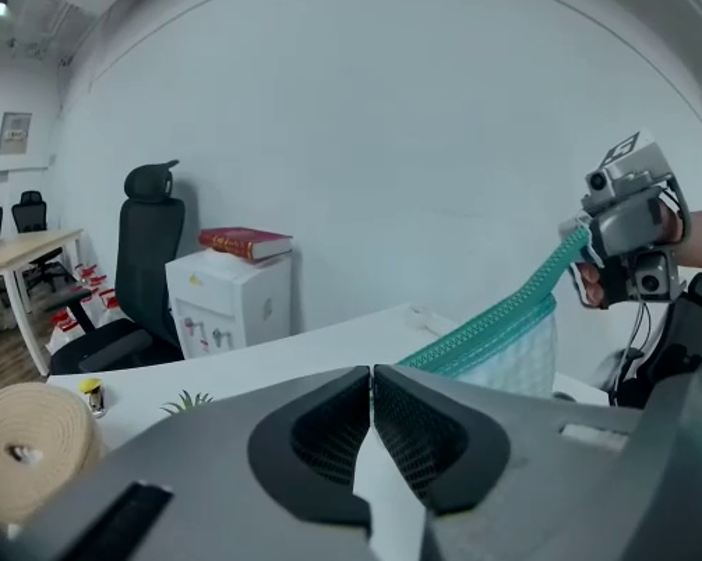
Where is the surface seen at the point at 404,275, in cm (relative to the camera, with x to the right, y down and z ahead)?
(18.2, -1.5, 71.0)

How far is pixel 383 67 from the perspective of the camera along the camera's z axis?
488 mm

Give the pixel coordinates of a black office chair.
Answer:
[140,267]

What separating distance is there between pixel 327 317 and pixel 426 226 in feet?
1.636

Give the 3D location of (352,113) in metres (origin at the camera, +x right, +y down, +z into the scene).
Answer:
(-0.007, -0.539, 0.565)

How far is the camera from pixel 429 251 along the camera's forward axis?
2.181 feet

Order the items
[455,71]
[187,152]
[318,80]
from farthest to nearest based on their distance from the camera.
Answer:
[187,152], [318,80], [455,71]

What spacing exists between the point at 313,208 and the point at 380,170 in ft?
0.851

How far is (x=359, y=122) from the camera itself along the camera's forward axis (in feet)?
1.872

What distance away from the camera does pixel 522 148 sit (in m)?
0.479

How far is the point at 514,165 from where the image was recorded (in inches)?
19.92

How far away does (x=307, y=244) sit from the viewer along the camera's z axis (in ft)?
2.443

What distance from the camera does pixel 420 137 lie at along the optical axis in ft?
1.798

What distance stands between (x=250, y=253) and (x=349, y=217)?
1.081 ft

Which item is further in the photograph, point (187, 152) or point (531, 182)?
point (187, 152)

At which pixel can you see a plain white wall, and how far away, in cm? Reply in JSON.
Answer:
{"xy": [402, 136], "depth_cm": 55.9}

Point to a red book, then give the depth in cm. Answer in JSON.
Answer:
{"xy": [247, 243], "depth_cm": 55.4}

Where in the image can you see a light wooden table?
(6, 254)

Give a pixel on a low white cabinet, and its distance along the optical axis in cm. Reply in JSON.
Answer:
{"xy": [235, 306], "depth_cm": 52.3}

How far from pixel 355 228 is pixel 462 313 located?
496mm

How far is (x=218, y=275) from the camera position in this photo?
0.510 m

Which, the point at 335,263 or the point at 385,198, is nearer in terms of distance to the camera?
the point at 385,198
